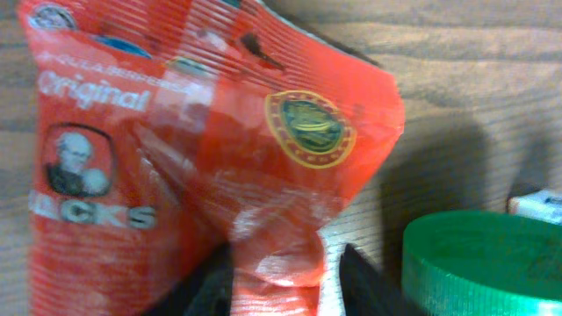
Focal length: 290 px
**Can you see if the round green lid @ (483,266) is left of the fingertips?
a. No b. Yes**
a

